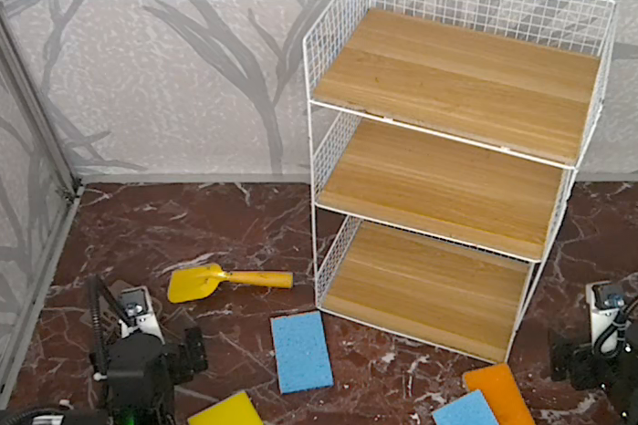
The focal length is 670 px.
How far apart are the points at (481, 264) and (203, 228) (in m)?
0.480
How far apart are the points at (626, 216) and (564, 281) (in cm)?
19.9
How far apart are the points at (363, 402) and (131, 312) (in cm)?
35.1
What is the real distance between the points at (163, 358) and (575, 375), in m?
0.518
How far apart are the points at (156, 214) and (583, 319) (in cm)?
74.5
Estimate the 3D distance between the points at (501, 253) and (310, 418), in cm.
35.9
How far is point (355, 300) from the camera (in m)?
1.066
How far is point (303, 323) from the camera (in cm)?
102.9
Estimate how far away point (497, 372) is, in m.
0.969
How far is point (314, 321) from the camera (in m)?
1.033
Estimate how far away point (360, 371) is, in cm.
98.8
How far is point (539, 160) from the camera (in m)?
0.694
